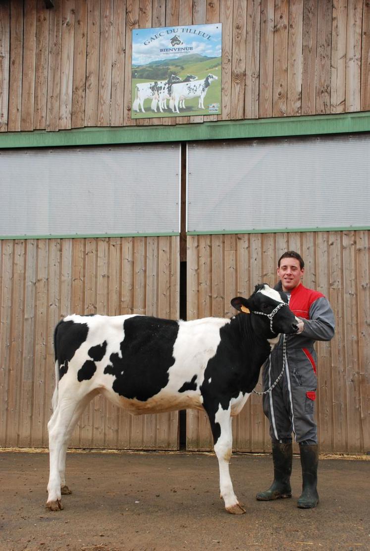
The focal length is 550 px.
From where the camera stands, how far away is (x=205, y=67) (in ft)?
28.2

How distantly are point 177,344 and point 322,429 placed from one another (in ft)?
11.1

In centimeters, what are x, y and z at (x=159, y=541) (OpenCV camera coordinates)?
(-20, 205, 427)

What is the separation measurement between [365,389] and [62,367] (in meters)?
4.42

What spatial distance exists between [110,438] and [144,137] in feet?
15.1

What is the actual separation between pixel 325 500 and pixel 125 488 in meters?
2.10

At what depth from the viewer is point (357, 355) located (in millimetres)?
7910

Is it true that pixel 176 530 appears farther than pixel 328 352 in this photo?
No

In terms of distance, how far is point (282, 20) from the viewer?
8477mm

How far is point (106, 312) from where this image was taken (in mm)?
8469

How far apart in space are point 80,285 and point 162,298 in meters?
1.31

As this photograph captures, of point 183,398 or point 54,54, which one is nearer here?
point 183,398

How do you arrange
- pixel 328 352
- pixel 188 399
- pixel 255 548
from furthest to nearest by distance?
pixel 328 352, pixel 188 399, pixel 255 548

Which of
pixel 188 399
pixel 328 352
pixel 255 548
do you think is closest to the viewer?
pixel 255 548

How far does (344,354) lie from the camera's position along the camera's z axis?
7.93 metres

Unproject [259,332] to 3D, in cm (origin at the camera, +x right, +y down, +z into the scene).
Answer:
(72, 55, 537)

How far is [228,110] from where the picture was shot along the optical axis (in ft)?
27.9

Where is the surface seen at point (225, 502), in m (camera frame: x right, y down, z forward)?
(0.37, 2.04, 4.98)

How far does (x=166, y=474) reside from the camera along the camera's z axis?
665 cm

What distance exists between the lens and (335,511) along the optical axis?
5.08 m

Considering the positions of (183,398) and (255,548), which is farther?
(183,398)

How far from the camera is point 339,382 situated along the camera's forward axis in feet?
25.9

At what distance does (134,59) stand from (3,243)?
11.7ft
